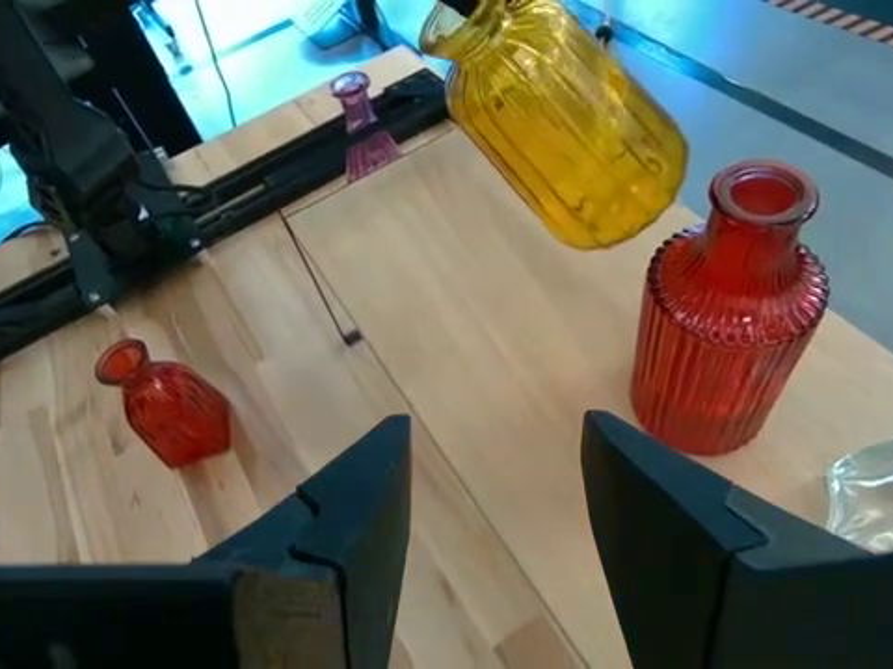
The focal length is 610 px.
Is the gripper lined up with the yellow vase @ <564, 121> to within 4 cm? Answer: Nope.
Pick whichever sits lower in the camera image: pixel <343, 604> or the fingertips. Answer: Pixel <343, 604>.
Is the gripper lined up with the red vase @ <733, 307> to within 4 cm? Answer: Nope.
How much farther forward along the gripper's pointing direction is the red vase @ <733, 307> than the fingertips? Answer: 9.4 cm forward.
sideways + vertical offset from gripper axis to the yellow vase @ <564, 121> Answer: 3.4 cm right; 5.1 cm up.
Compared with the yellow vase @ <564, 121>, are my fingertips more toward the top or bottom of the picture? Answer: Bottom.
